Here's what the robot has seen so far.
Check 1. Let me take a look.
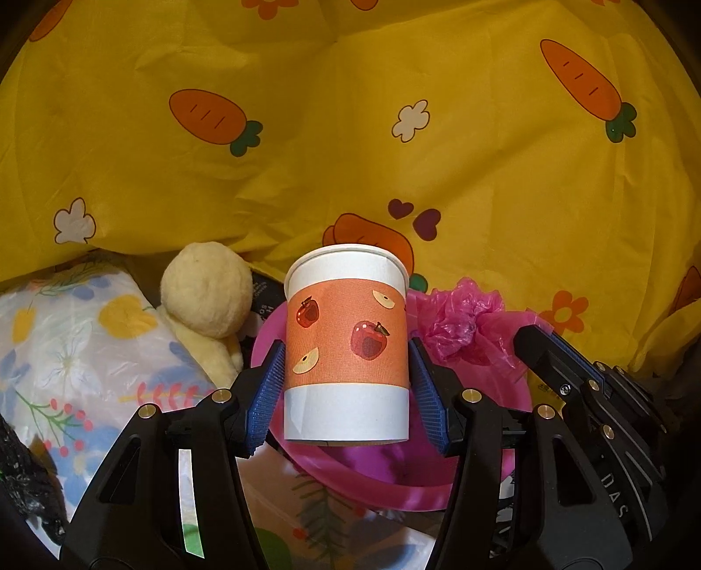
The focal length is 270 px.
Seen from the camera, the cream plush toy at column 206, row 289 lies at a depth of 30.5 centimetres.
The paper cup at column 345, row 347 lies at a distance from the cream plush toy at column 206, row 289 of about 27.5 centimetres.
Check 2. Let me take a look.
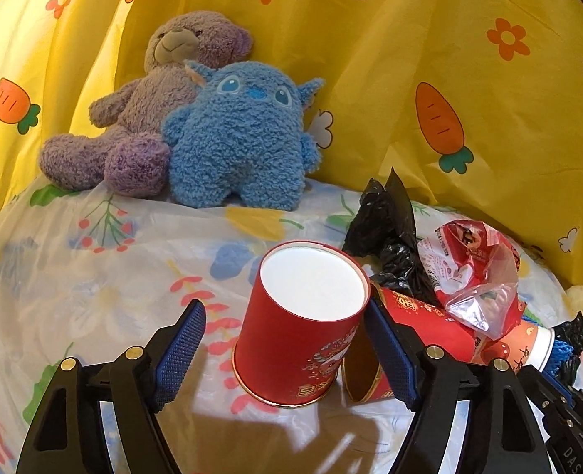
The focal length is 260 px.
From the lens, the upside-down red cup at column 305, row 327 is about 9.6 centimetres away.
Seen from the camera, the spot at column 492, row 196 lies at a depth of 33.7 centimetres.
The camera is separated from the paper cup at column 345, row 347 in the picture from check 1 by 9.6 centimetres.
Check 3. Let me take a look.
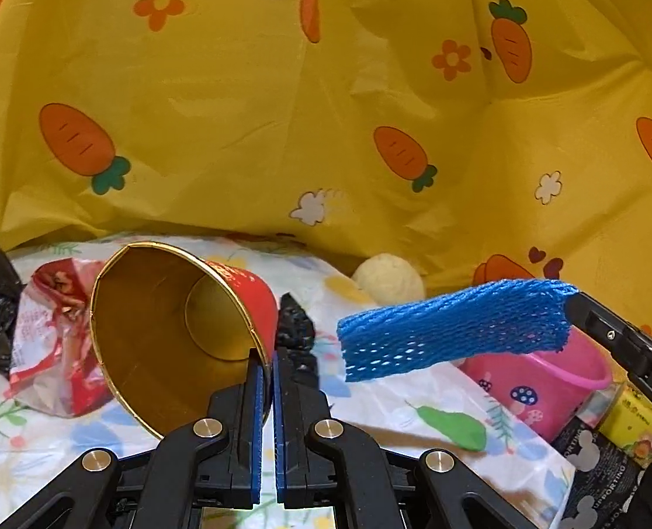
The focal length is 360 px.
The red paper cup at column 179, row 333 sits 15.3 centimetres from the camera.
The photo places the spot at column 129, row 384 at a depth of 11.9 centimetres.
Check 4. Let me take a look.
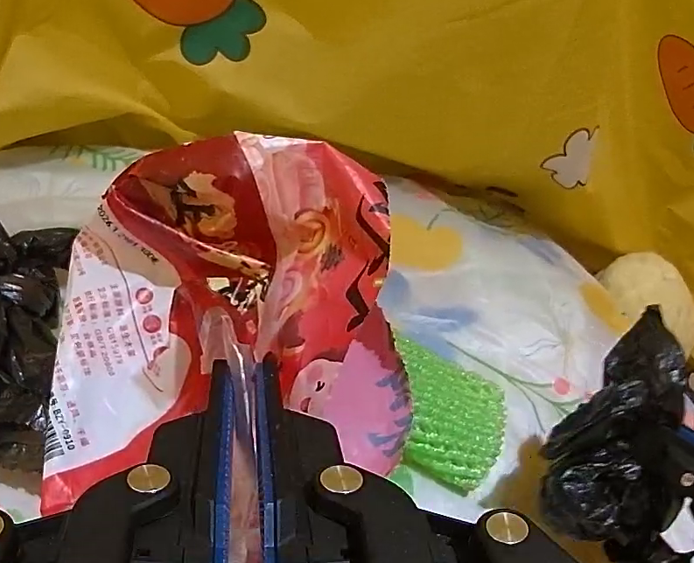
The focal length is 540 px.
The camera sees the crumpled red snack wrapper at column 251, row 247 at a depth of 15.6 centimetres.
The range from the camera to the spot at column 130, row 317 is 14.7 centimetres.
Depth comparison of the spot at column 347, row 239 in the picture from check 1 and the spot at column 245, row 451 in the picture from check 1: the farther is the spot at column 347, row 239 in the picture from check 1.
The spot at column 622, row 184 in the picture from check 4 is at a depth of 51.8 centimetres.
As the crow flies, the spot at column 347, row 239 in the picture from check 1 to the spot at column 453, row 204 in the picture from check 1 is 17.3 centimetres.
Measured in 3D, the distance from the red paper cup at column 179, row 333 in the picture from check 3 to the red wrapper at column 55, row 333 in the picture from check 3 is 15.5 centimetres.
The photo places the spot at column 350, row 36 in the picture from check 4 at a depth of 35.0 centimetres.
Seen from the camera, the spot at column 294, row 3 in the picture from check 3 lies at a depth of 35.3 centimetres.
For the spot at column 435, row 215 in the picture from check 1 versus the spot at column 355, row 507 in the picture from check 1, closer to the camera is the spot at column 355, row 507 in the picture from check 1.
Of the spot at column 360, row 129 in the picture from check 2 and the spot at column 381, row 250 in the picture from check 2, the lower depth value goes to the spot at column 381, row 250 in the picture from check 2.
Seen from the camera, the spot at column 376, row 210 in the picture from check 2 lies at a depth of 21.2 centimetres.
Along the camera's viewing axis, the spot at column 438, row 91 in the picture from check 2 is 30.6 centimetres out.
